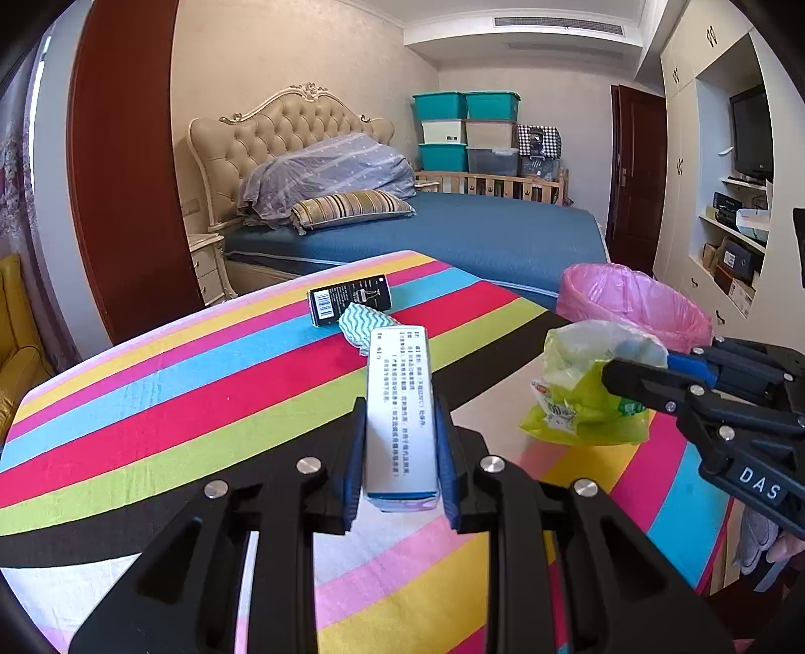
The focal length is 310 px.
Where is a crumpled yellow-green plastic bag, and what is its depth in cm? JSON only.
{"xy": [584, 398], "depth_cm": 13.1}
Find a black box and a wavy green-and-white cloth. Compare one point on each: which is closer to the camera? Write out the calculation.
Black box: at (350, 300), depth ~ 31.7 cm
Wavy green-and-white cloth: at (360, 322), depth ~ 27.7 cm
Depths: 27.7 < 31.7
Closer: wavy green-and-white cloth
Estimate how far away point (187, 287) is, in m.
0.62
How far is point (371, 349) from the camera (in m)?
0.13
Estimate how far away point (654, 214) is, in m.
2.52
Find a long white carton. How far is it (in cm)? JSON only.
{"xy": [398, 403], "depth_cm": 11.2}
